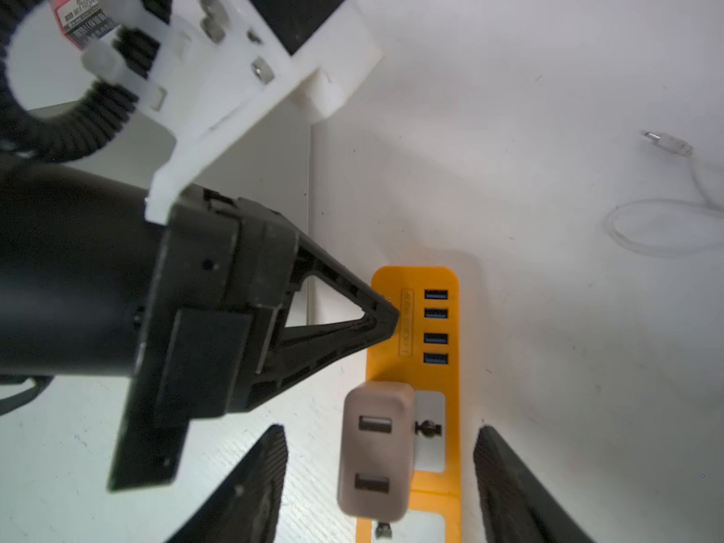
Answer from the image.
Where in the image do you see an orange power strip, and how far from the camera (in mm)? Answer: (384,366), 164 millimeters
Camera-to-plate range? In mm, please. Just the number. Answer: No plate visible.
Guess how far the surface at (80,204) is from the lens. In mm, please. Just the number. Answer: 80
